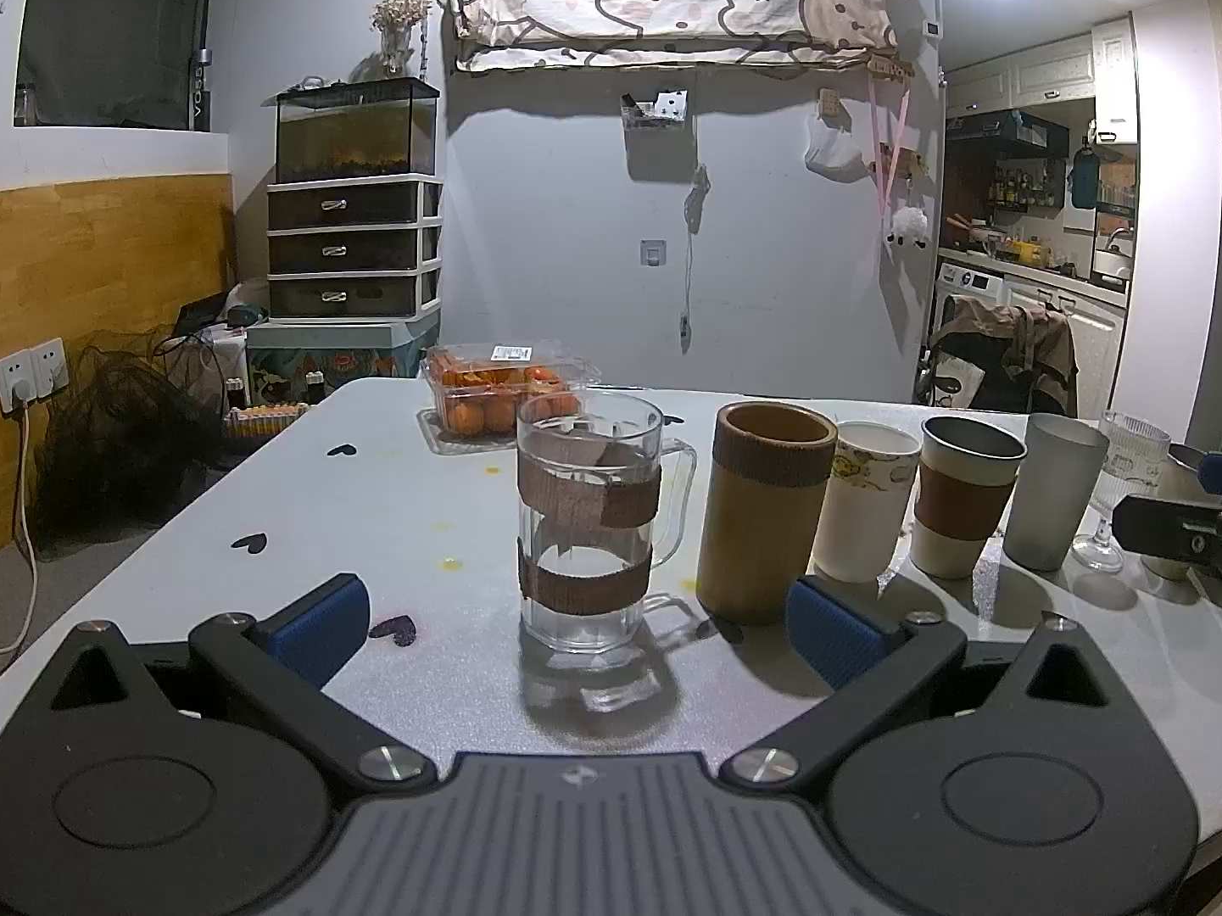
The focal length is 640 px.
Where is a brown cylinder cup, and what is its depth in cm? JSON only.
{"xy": [768, 510], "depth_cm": 33.7}
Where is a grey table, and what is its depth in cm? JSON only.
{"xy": [376, 493], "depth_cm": 51.6}
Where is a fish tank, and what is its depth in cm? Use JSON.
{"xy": [356, 133], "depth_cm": 111.4}
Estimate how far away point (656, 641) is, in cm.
35.4
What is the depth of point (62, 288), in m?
0.814
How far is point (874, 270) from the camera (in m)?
1.296
